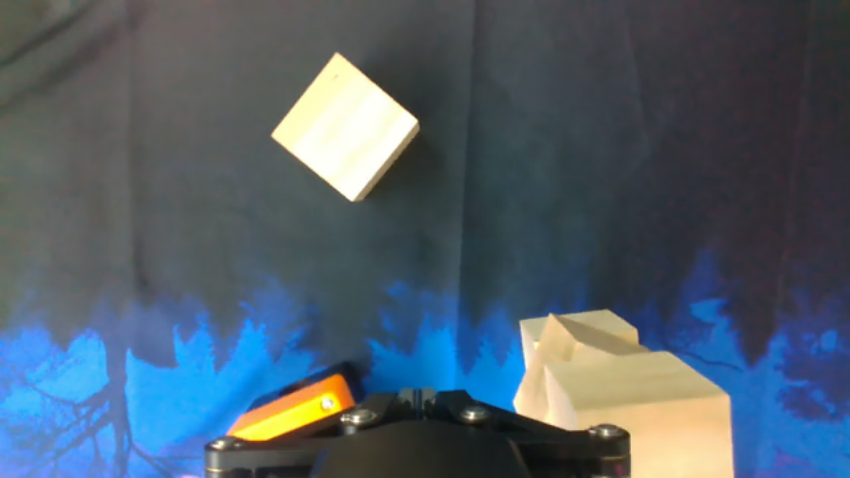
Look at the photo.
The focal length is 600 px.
[INFO] the block at (347, 130) - width: 6 cm.
[INFO] the block at (347, 130) depth estimate: 34 cm.
